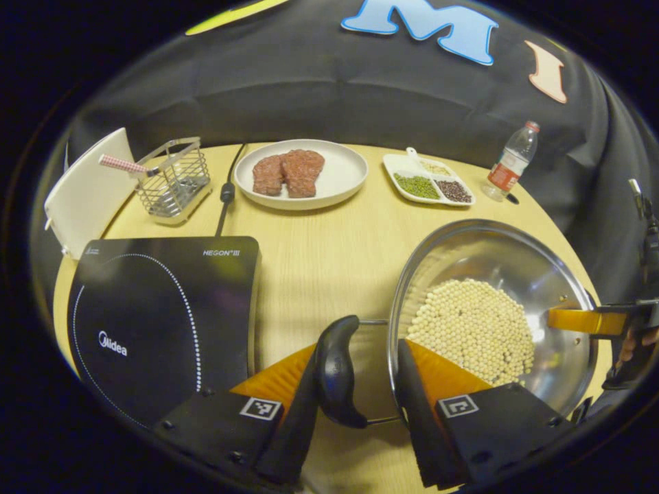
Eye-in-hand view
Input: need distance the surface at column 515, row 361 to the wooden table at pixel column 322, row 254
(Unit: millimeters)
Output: Roughly 270 millimeters
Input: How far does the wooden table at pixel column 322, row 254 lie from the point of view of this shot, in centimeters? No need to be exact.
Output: Roughly 25 centimeters
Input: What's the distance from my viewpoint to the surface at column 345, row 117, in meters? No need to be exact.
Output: Roughly 0.41 meters
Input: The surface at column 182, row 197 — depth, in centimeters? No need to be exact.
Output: Roughly 25 centimeters
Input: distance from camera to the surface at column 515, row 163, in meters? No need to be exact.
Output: Roughly 0.30 meters
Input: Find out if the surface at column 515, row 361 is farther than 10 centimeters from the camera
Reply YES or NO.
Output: YES
